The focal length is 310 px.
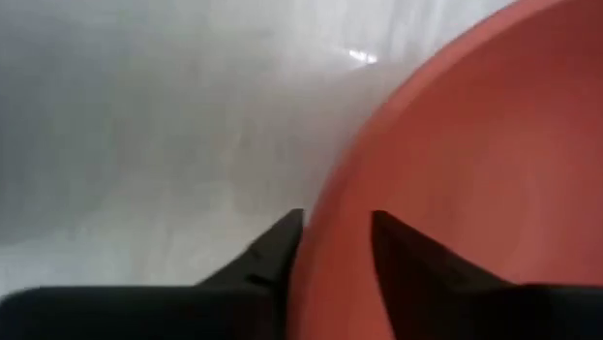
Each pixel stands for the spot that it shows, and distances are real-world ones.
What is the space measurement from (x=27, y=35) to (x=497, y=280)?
181 mm

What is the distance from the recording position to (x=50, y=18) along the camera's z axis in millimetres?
127

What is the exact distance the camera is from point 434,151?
0.429ft

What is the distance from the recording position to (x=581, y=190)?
13.7 cm

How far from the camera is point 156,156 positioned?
0.458 ft

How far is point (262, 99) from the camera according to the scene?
0.141 meters

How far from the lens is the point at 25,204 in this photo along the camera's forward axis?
13.6cm

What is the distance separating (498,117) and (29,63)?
19.5 cm

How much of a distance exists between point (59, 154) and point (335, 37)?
131mm

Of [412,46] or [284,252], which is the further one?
[412,46]

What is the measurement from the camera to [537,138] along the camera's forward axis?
0.131m

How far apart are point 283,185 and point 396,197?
51 millimetres

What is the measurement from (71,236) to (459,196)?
0.574 ft

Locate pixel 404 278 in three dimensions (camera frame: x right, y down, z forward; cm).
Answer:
(3.1, 3.2, 9.3)

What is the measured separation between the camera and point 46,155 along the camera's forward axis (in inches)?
5.30

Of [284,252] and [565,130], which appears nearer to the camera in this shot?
[284,252]

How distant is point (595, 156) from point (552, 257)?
48mm

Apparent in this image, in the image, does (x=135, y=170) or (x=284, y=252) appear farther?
(x=135, y=170)

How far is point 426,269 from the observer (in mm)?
78

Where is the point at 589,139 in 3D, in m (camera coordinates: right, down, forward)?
(0.122, -0.013, 0.129)

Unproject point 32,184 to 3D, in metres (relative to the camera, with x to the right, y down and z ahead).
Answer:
(-0.117, 0.006, 0.136)
